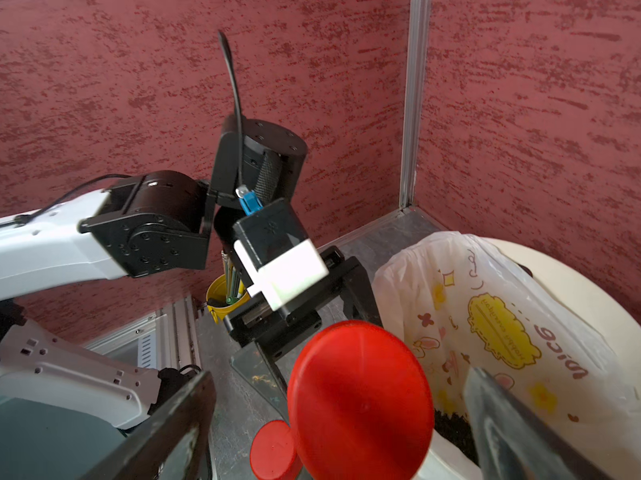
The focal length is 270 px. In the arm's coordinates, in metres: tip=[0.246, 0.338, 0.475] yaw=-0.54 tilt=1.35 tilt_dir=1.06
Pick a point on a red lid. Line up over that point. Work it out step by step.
Red lid: at (359, 392)
Spot straight below the gripper: (346, 414)
Error right in the image ≈ 0.007 m
Error up in the image ≈ 0.006 m
Image right, in the arm's axes = (cos(yaw), sin(yaw)) = (cos(-0.54), sin(-0.54)) = (0.858, -0.514)
Image up, in the arm's axes = (-sin(yaw), cos(yaw)) = (0.514, 0.858)
Move = error right · image right + error up · image up = 0.007 · (0.858, -0.514) + 0.006 · (0.514, 0.858) = (0.009, 0.002) m
Goal = tip + move = (0.246, 0.338) + (0.009, 0.002) = (0.255, 0.340) m
Length of the move = √(0.009² + 0.002²) = 0.009 m
Already lined up (within 0.02 m)? 0.009 < 0.02, so yes
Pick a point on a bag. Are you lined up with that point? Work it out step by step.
Bag: at (472, 314)
Spot straight below the gripper: (346, 414)
Error right in the image ≈ 0.162 m
Error up in the image ≈ 0.193 m
Image right, in the arm's axes = (cos(yaw), sin(yaw)) = (cos(-0.54), sin(-0.54)) = (0.858, -0.514)
Image up, in the arm's axes = (-sin(yaw), cos(yaw)) = (0.514, 0.858)
Move = error right · image right + error up · image up = 0.162 · (0.858, -0.514) + 0.193 · (0.514, 0.858) = (0.238, 0.082) m
Goal = tip + move = (0.246, 0.338) + (0.238, 0.082) = (0.484, 0.420) m
Length of the move = √(0.238² + 0.082²) = 0.252 m
Lined up (within 0.02 m)? 0.252 ≥ 0.02, so no
